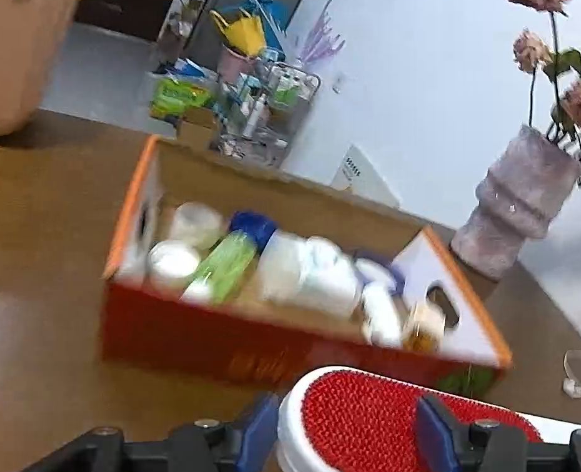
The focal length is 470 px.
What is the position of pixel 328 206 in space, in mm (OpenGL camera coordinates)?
(42, 32, -511)

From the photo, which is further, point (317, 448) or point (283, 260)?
point (283, 260)

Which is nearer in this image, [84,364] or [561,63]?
[84,364]

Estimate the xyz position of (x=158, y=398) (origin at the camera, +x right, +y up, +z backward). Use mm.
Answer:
(-88, -103, -282)

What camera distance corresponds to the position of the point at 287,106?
6.764 feet

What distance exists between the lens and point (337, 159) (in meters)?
1.786

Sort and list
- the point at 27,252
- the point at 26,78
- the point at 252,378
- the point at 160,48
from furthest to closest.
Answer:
the point at 160,48
the point at 26,78
the point at 27,252
the point at 252,378

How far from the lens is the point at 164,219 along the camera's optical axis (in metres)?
0.453

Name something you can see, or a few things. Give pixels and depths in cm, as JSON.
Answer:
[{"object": "orange cardboard box", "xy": [260, 353], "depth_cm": 29.9}, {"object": "lint brush", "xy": [385, 443], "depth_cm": 12.6}]

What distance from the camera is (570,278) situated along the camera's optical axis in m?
0.761

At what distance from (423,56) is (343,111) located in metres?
0.473

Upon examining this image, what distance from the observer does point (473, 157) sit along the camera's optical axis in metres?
1.116

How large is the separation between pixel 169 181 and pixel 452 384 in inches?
13.06

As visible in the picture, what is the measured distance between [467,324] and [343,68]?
171.9 centimetres

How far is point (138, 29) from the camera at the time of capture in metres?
4.209

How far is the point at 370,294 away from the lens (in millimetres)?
443

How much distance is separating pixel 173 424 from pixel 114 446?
8.10 inches

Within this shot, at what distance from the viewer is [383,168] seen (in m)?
1.480
